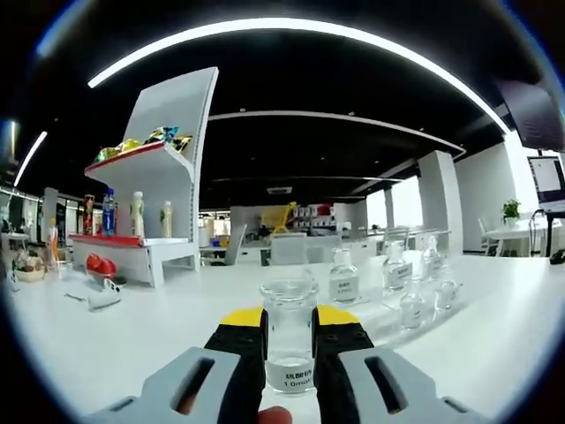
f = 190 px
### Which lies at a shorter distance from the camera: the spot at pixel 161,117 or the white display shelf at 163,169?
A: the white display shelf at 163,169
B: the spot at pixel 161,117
A: the white display shelf at 163,169

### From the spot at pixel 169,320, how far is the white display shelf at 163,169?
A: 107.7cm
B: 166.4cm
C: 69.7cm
C: 69.7cm

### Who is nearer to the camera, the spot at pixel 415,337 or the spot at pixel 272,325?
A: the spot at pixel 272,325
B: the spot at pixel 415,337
A: the spot at pixel 272,325

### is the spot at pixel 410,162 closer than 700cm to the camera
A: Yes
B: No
A: Yes

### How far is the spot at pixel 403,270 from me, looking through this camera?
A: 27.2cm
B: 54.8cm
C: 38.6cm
A: 27.2cm

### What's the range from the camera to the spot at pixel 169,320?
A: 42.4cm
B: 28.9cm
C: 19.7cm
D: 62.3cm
B: 28.9cm

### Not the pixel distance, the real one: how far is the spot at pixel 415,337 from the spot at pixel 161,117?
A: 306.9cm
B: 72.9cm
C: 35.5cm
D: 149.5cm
D: 149.5cm

